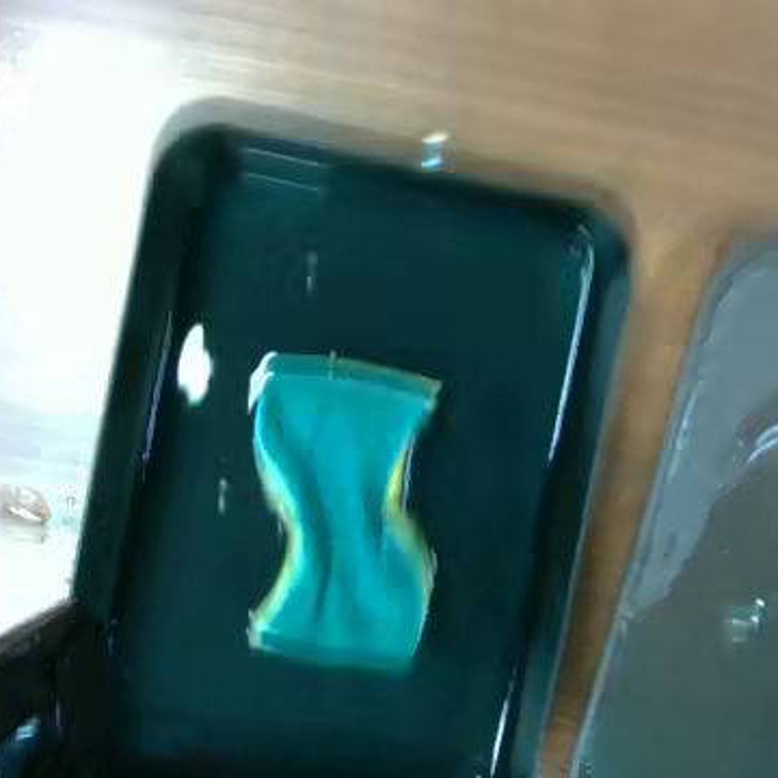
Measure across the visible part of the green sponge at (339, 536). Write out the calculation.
Real size ≈ 13.0 cm
Edges: (337, 663), (344, 358)
Apparent size = √((344 - 337)² + (663 - 358)²) = 305 px
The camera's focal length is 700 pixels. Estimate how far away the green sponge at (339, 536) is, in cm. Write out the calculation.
Distance = focal length × real size / apparent size = 700 × 13.0 / 305 = 29.8 cm
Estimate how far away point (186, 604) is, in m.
0.295
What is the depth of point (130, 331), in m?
0.263
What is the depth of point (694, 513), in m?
0.318
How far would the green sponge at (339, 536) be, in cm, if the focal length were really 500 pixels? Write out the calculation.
Distance = focal length × real size / apparent size = 500 × 13.0 / 305 = 21.3 cm
